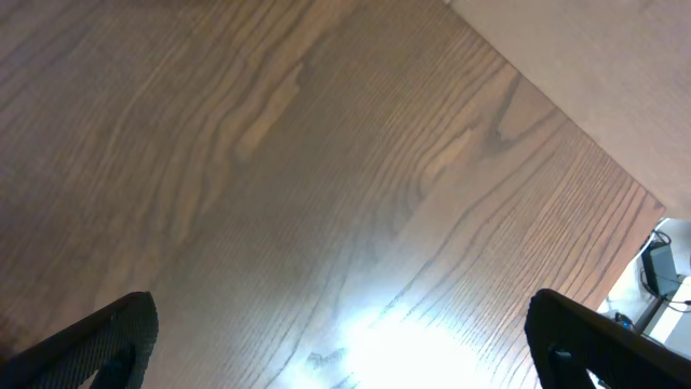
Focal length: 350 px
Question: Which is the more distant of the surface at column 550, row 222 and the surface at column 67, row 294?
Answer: The surface at column 550, row 222, by depth.

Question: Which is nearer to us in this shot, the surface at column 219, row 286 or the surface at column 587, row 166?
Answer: The surface at column 219, row 286 is nearer the lens.

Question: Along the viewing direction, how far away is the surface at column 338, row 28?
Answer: I'd say 37.2 cm.

